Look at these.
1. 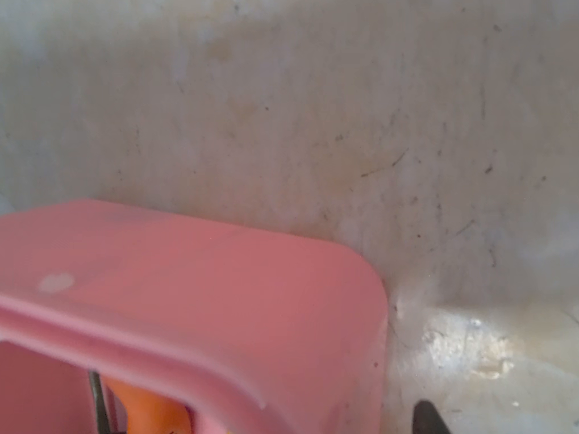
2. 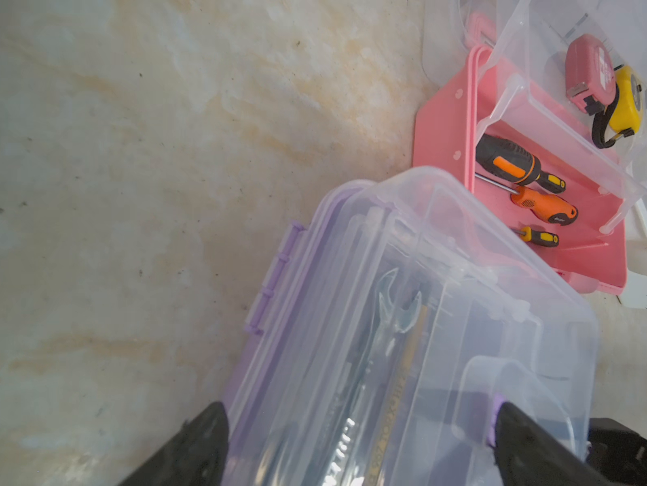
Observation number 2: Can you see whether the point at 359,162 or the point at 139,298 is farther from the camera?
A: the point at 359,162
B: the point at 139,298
A
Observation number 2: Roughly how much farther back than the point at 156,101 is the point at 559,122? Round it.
3 centimeters
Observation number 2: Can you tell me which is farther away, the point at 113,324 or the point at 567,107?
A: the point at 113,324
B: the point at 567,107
B
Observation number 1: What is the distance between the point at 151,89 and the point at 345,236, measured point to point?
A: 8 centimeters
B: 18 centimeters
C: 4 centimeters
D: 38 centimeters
A
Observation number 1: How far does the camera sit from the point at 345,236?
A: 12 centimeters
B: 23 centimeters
A
